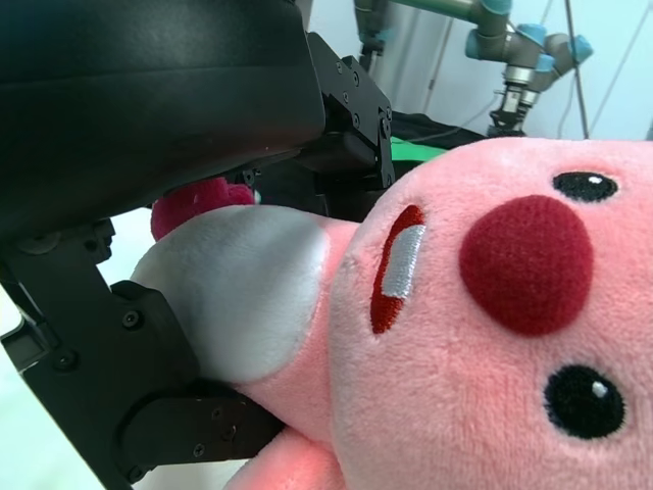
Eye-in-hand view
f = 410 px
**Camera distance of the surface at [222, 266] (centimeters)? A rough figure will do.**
9 cm

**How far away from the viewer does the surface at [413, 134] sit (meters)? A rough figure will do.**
0.87 m

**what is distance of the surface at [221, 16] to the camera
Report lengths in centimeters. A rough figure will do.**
7 cm

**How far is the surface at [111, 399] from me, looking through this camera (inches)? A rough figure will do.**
3 in

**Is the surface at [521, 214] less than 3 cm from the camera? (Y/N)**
N

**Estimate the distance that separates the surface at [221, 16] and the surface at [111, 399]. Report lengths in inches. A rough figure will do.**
3 in

